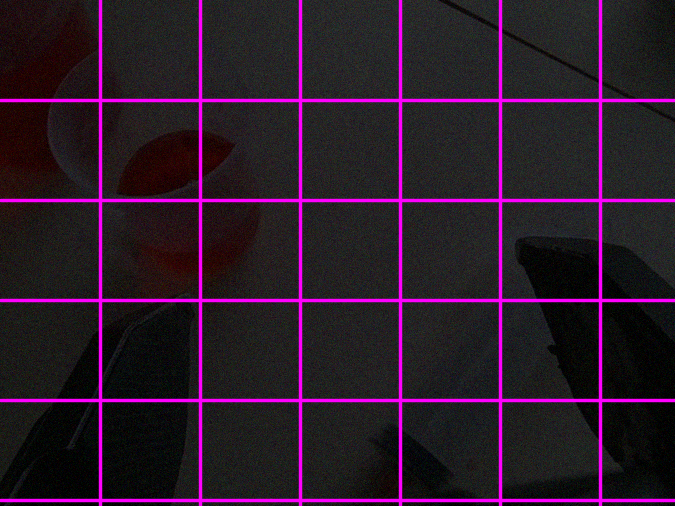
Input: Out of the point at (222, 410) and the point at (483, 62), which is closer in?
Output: The point at (222, 410).
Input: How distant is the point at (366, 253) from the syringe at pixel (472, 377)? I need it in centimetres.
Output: Roughly 8.0 cm.
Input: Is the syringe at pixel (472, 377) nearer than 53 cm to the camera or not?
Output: Yes.
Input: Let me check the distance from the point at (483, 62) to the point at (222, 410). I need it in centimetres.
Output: Roughly 25.7 cm.
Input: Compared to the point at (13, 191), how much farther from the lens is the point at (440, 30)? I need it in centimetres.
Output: Roughly 7.4 cm.
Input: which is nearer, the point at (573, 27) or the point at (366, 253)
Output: The point at (366, 253).
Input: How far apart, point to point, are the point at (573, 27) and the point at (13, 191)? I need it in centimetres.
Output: Roughly 35.5 cm.
